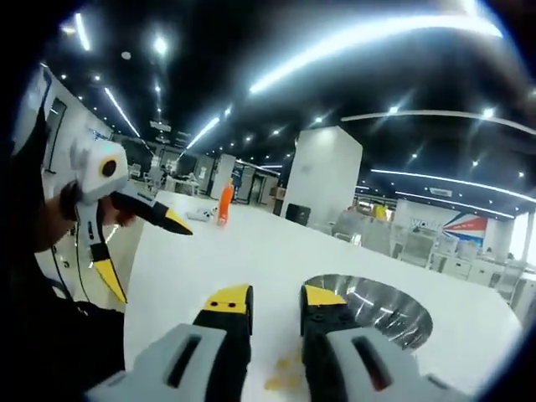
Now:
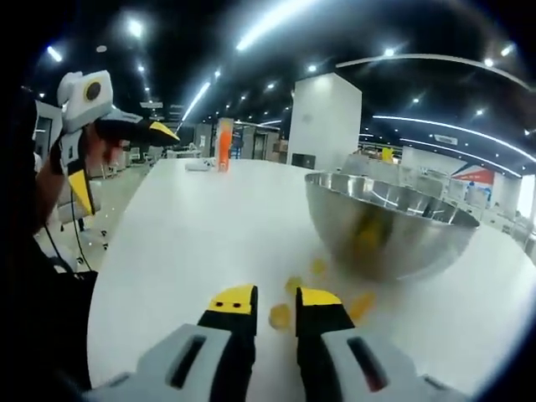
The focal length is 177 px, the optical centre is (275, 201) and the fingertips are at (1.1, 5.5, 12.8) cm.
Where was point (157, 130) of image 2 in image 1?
[172, 220]
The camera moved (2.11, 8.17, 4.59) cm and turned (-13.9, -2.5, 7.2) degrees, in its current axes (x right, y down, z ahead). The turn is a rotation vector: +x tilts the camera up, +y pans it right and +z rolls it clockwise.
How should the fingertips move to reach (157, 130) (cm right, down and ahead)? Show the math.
Match in image 1: (172, 220)
Lens distortion: too large to triangulate
Depth by eye ≈ 17.4 cm
Right of the camera ≈ -15.1 cm
Down from the camera ≈ -9.1 cm
From the fingertips = (right, down, depth) - fingertips = (-15.1, -9.1, 17.4) - (1.1, 5.5, 12.8) = (-16.2, -14.6, 4.6) cm
Would the fingertips close on that exact spot? no
